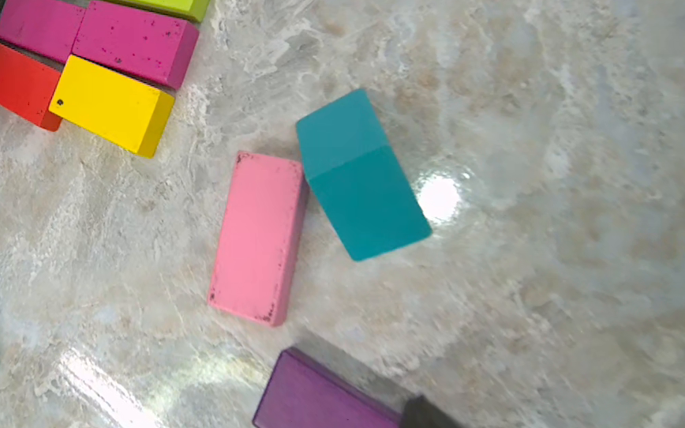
The estimated depth of the teal block at (358, 177) from the camera is 20.2 centimeters.
Along the camera's viewing axis, the spot at (582, 264) is 21.4 centimeters out.
Relative to the camera, the pink block at (260, 239) sits at a depth of 21.5 centimeters.
In this image, the depth of the spot at (427, 192) is roughly 22.3 centimeters.
Straight-line distance, the spot at (427, 192) to the spot at (72, 351): 17.2 centimeters.
